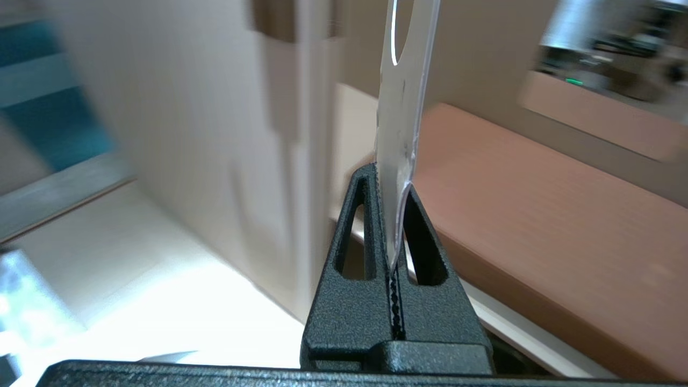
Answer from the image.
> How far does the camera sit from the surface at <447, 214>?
That's 0.698 m.
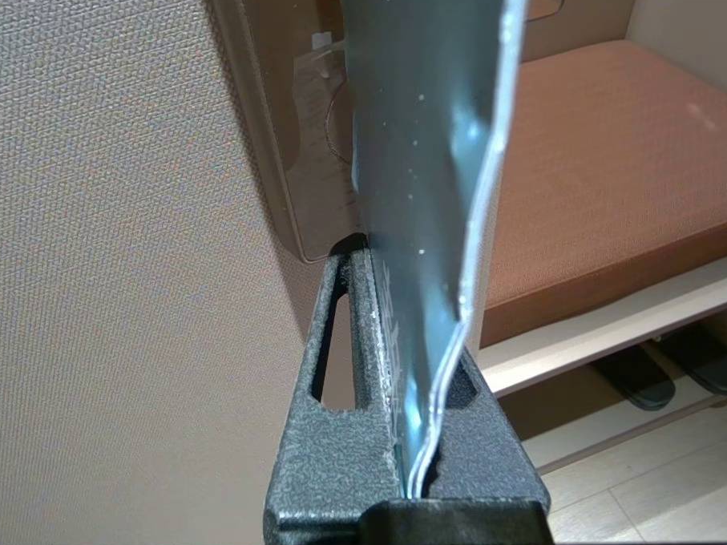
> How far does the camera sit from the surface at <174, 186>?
That's 0.164 m.
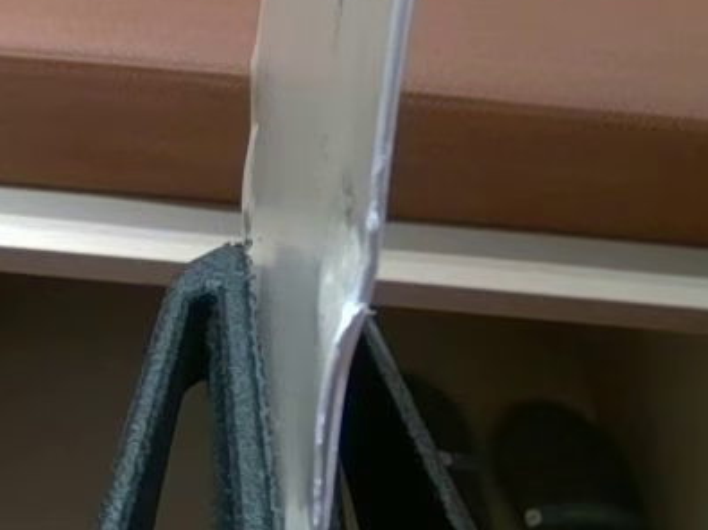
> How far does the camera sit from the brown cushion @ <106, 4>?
That's 0.669 m.
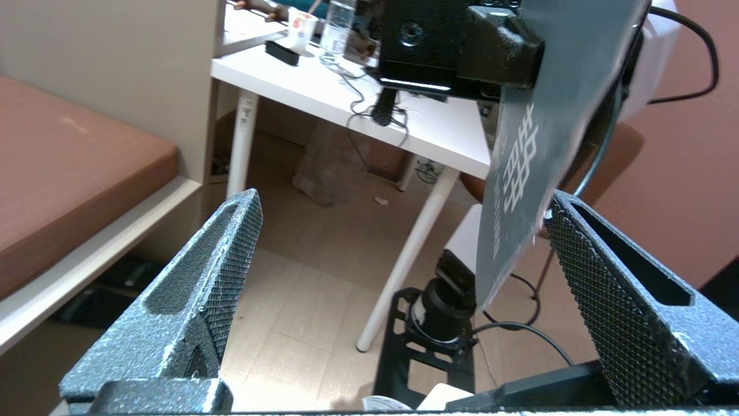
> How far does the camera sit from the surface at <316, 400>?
That's 1.028 m.
